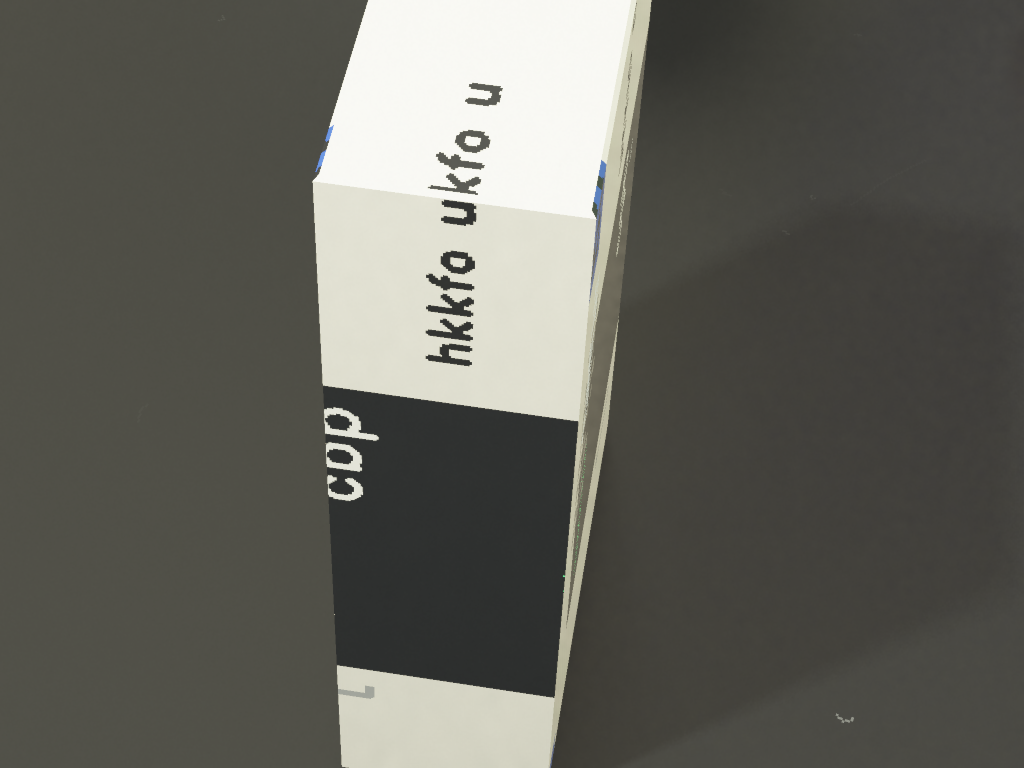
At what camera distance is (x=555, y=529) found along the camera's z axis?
0.364 meters

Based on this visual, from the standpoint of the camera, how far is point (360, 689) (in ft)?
1.344

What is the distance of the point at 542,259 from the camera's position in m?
0.316

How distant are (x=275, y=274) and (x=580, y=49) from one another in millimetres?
201

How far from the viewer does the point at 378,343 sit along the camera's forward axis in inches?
13.20

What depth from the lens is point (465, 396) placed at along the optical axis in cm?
34.2

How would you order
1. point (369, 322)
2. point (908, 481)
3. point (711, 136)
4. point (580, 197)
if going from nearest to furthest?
point (580, 197) → point (369, 322) → point (908, 481) → point (711, 136)

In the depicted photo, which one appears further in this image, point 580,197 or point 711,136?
point 711,136

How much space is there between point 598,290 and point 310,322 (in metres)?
0.172

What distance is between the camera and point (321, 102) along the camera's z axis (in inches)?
21.94

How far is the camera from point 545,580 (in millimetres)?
375

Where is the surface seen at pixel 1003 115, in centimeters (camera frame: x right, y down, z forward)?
(12.5, -6.8, 56.2)

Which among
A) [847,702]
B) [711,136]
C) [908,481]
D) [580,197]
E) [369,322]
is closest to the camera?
[580,197]

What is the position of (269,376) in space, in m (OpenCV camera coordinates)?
(-0.055, -0.002, 0.498)

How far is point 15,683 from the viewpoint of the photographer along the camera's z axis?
0.443m

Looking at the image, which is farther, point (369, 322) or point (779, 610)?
point (779, 610)

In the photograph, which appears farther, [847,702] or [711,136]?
[711,136]

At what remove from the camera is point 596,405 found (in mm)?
407

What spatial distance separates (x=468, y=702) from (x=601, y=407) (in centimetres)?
6.6

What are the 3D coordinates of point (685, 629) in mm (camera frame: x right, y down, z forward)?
(36, 51, 457)

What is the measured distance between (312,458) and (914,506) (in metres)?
0.131

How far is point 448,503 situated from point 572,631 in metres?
0.094
